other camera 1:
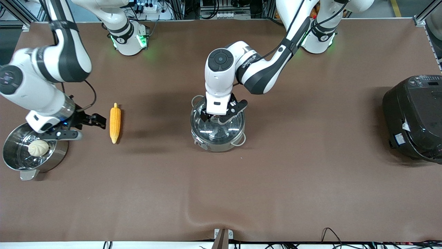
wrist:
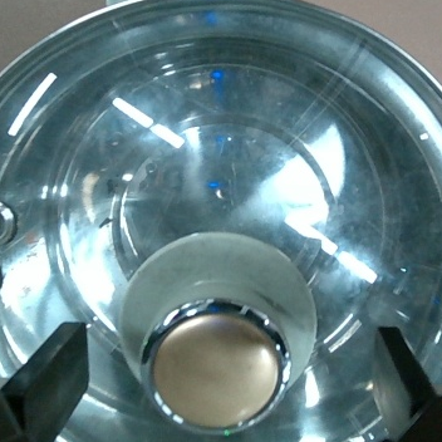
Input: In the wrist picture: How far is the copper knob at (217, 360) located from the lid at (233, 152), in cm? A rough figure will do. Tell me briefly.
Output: About 8 centimeters apart.
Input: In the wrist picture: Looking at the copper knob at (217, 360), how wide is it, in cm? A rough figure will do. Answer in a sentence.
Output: My estimate is 4 centimeters.
